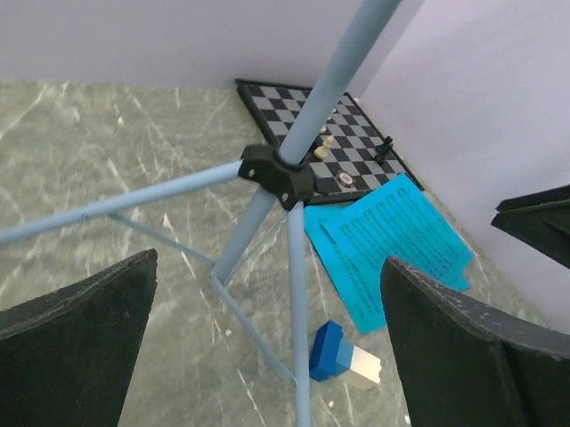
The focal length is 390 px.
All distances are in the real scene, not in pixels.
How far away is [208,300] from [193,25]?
0.444 meters

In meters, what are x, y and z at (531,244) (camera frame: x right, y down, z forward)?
(0.210, 0.026, 0.326)

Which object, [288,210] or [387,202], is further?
[387,202]

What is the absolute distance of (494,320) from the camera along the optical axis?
85mm

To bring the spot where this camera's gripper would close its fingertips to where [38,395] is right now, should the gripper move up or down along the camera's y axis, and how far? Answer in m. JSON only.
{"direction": "down", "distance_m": 0.019}

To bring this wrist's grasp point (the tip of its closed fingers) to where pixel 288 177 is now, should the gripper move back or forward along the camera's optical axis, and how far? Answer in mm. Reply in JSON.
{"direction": "forward", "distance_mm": 135}

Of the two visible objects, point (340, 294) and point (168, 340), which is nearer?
point (168, 340)

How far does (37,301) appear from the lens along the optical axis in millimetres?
94

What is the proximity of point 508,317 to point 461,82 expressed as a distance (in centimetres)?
84.5

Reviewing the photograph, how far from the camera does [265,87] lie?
78.1cm

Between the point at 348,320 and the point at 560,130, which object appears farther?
the point at 560,130

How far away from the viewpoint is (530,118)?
72.4 cm

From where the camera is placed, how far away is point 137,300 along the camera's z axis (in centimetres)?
13.0

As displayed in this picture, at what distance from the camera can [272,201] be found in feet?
1.030

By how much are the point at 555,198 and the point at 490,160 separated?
17.78 inches

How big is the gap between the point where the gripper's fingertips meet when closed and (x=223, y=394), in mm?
300

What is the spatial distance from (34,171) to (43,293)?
16.6 cm

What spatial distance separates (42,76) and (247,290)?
43.4 cm

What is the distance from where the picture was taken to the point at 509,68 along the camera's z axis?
2.420 feet

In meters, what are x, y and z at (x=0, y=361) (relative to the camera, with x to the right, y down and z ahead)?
(-0.050, 0.026, 0.066)

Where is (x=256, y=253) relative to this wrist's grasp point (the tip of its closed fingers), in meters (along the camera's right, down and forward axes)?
(-0.032, 0.036, 0.378)

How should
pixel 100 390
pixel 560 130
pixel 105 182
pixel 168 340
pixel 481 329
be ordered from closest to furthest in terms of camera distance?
1. pixel 481 329
2. pixel 100 390
3. pixel 168 340
4. pixel 105 182
5. pixel 560 130

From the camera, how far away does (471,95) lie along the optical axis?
2.623 ft

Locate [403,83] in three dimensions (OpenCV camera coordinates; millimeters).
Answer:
(282, -309, 912)

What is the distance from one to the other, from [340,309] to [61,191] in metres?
0.386

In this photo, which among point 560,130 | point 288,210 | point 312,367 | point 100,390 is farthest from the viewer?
point 560,130

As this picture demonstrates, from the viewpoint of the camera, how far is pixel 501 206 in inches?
16.24
